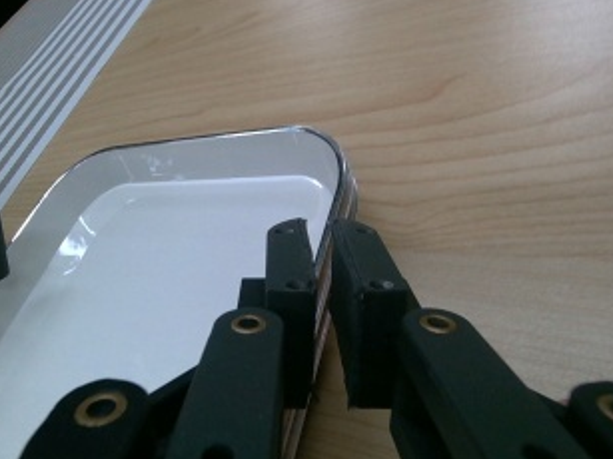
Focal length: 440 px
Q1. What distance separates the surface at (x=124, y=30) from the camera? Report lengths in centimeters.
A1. 36.9 centimeters

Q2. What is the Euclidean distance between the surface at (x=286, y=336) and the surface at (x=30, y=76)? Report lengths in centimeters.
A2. 44.2 centimeters

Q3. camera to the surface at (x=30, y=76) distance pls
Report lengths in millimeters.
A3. 395 millimeters

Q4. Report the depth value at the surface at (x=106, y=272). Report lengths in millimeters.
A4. 186 millimeters

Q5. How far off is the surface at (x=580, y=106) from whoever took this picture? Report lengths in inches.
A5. 6.1 inches

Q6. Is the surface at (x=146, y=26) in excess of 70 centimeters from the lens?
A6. no

